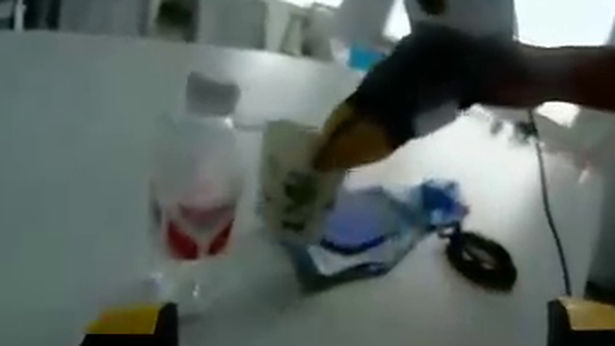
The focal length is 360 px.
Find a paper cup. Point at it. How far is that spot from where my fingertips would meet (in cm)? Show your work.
Where the fingertips would meet: pixel (345, 292), depth ~ 12.4 cm
Paper cup: pixel (298, 193), depth ~ 23.6 cm
Forward = object depth - fingertip depth = 23.6 - 12.4 = 11.2 cm
Right of the fingertips ~ -3.3 cm
Down from the fingertips ~ -2.4 cm
Total distance = sqrt(forward**2 + right**2 + down**2) = sqrt(11.2**2 + (-3.3)**2 + (-2.4)**2) = 11.9 cm
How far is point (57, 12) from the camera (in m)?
0.92
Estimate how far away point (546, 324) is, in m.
0.37
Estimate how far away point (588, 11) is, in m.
2.00
